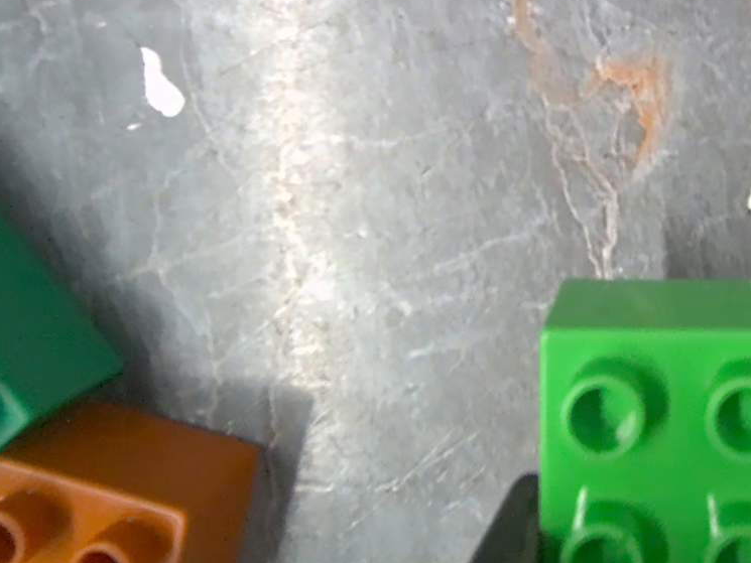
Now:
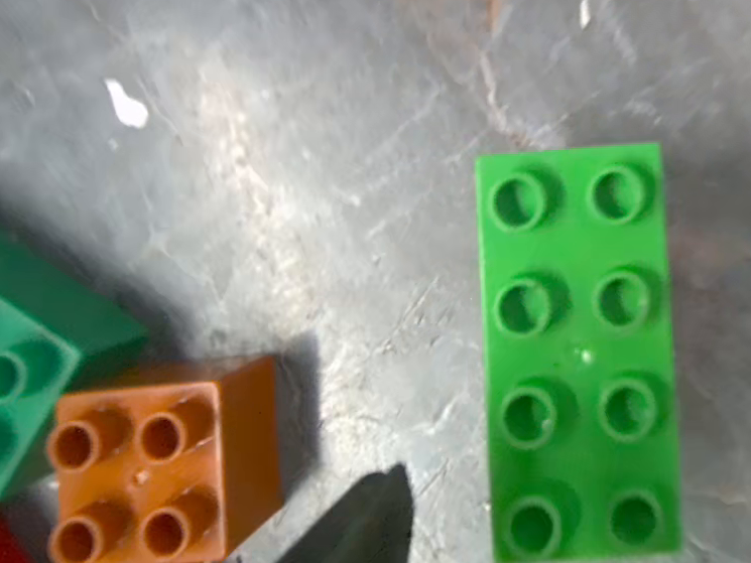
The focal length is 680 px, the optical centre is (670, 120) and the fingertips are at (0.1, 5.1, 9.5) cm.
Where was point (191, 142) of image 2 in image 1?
[228, 162]
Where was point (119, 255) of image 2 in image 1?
[109, 262]
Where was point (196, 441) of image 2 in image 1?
out of view
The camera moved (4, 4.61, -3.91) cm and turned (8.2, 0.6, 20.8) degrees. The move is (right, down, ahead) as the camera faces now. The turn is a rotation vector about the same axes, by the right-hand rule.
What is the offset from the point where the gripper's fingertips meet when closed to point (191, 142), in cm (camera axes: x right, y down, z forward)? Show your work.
In image 1: (228, 162)
Lens distortion: small
Corrected for the turn = (228, 162) rotated by (-8.2, -0.6, -20.8) degrees = (265, 424)
Disparity in y = 424 - 142 = 282 px
Pixels from centre = 424 - 120 = 304 px
Depth = (focal length * move down - pixels from centre * move ahead) / disparity = (680 * 4.61 - 304 * (-3.91)) / 282 = (3134.8 - (-1188.64)) / 282 = 4323.44 / 282 = 15.3 cm
Right of the camera = (x - centre x) * depth / focal length = (191 - 670) * 15.3 / 680 = -10.8 cm
Down from the camera = (y - centre y) * depth / focal length = (142 - 120) * 15.3 / 680 = 0.5 cm
Offset = (right, down, depth) - fingertips = (-10.8, 0.5, 15.3) - (0.1, 5.1, 9.5) = (-10.9, -4.6, 5.8) cm
Between the fingers? no
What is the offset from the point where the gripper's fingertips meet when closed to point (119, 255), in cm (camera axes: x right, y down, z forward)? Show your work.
In image 1: (109, 262)
Lens distortion: small
Corrected for the turn = (109, 262) rotated by (-8.2, -0.6, -20.8) degrees = (172, 577)
Disparity in y = 577 - 255 = 322 px
Pixels from centre = 577 - 120 = 457 px
Depth = (focal length * move down - pixels from centre * move ahead) / disparity = (680 * 4.61 - 457 * (-3.91)) / 322 = (3134.8 - (-1786.87)) / 322 = 4921.67 / 322 = 15.3 cm
Right of the camera ≈ -12.4 cm
Down from the camera ≈ 2.8 cm
Offset = (right, down, depth) - fingertips = (-12.4, 2.8, 15.3) - (0.1, 5.1, 9.5) = (-12.5, -2.3, 5.8) cm
Between the fingers? no
